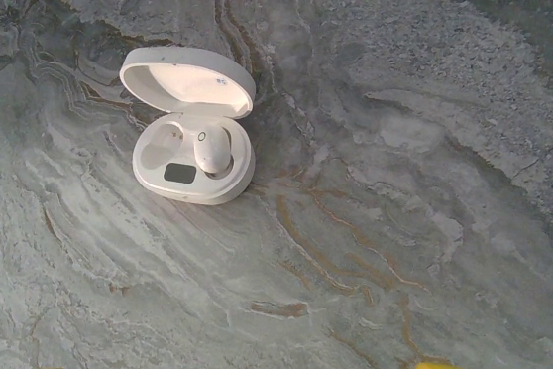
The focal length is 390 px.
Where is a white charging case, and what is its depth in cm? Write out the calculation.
Pixel: (197, 84)
Edges: (187, 48), (187, 201)
Size in the image = 201 - 48 = 153 px
Real size: about 6.2 cm
Depth = focal length * real size / size in the image = 390 * 6.2 / 153 = 15.8 cm
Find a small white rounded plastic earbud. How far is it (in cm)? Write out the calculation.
Pixel: (212, 148)
Edges: (212, 125), (212, 173)
Size in the image = 173 - 125 = 48 px
Real size: about 2.1 cm
Depth = focal length * real size / size in the image = 390 * 2.1 / 48 = 17.1 cm
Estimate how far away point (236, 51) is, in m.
0.202
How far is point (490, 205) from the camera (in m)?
0.147
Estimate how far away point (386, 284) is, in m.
0.153
